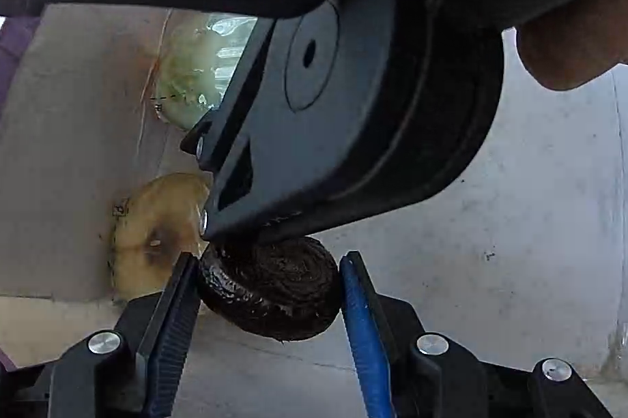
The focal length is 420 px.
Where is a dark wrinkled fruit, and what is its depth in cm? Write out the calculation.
Pixel: (282, 292)
Opposite edges: (201, 295), (341, 286)
Apparent size = √((341 - 201)² + (295 - 286)²) = 140 px
Actual size ≈ 3.8 cm
Depth = focal length × actual size / apparent size = 420 × 3.8 / 140 = 11.4 cm
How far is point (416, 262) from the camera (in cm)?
16.7
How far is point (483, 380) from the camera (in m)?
0.06
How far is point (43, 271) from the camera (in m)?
0.14
